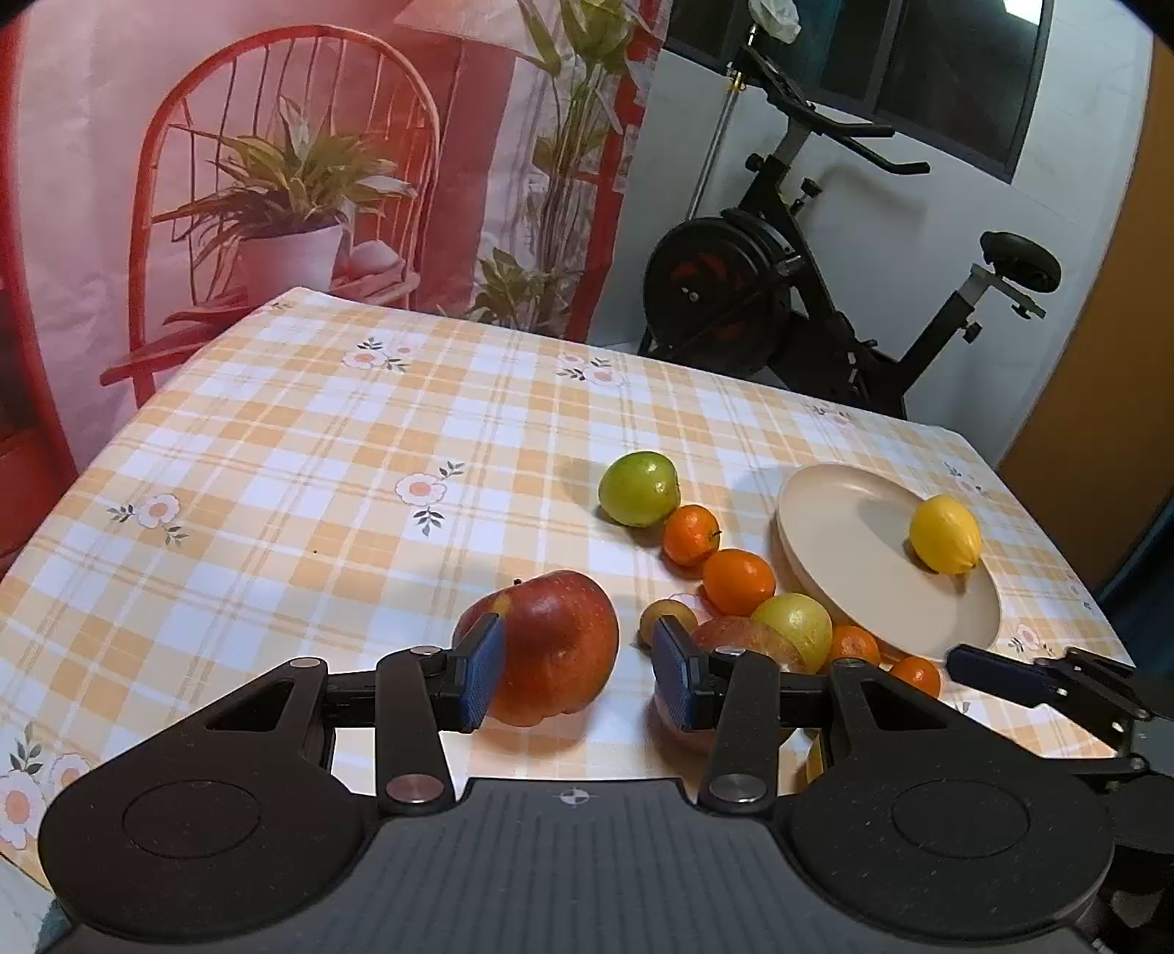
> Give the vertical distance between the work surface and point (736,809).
It's 0.154 m up.
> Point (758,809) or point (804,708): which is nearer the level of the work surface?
Point (804,708) is lower.
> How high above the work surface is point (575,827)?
Its height is 0.152 m.
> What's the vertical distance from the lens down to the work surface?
The camera is at 0.213 m.
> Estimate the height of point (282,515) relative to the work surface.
It's 0.000 m up.
